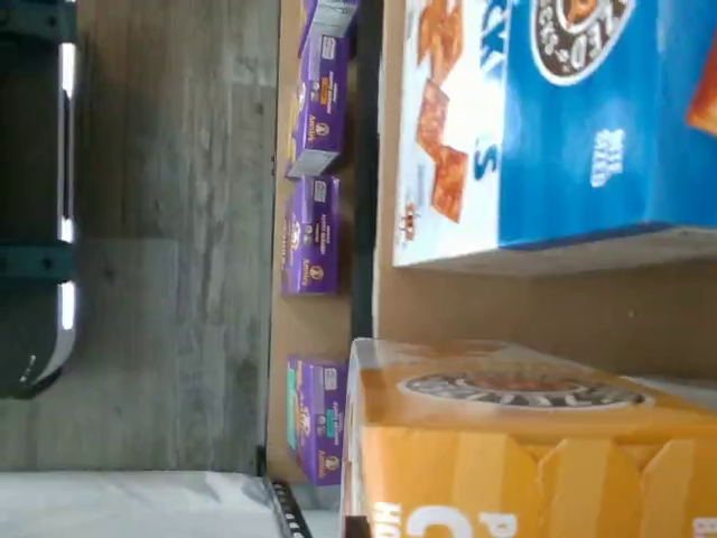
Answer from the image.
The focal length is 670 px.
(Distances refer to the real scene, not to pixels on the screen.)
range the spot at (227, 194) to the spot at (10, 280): 450 mm
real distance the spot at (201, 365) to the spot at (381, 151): 767 mm
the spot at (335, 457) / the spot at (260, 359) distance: 307 mm
